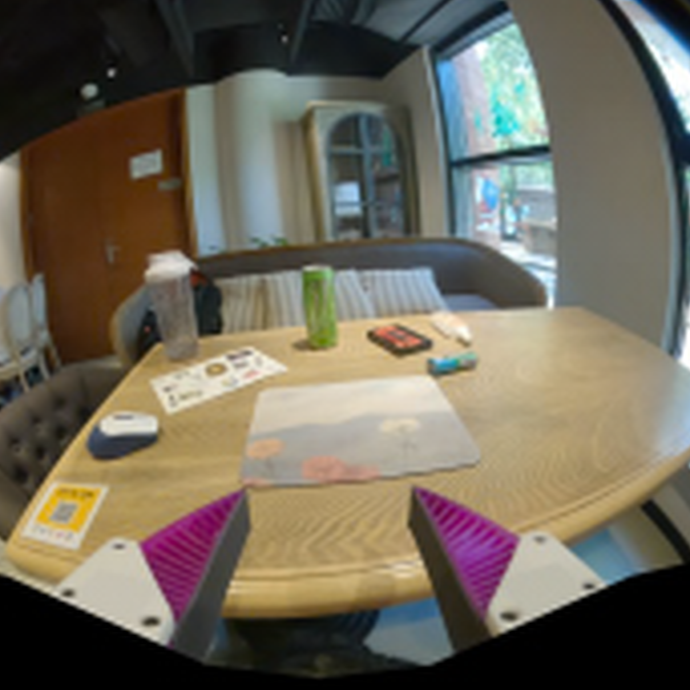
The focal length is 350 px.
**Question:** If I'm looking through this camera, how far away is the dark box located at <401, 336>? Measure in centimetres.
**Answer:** 65.8 centimetres

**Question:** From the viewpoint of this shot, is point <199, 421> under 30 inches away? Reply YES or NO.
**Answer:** YES

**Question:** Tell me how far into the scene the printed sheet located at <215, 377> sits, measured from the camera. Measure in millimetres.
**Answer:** 578 millimetres

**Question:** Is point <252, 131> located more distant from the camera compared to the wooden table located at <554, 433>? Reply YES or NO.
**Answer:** YES

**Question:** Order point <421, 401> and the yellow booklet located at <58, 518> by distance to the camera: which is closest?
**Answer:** the yellow booklet located at <58, 518>

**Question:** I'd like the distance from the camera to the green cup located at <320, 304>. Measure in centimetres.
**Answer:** 63.9 centimetres

